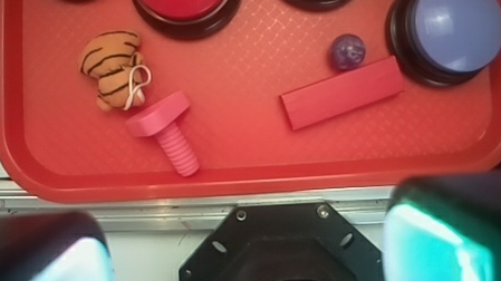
* **estimated 3D distance, the red tray at (249, 167) to the pink plastic screw at (171, 127):** 7 centimeters
* **breadth of the red block at (344, 93):** 3 centimeters
* **distance the red block at (344, 93) to the toy tiger at (115, 68):** 17 centimeters
* **the purple button at (454, 28) to the small shiny purple ball at (348, 51) straight line:** 8 centimeters
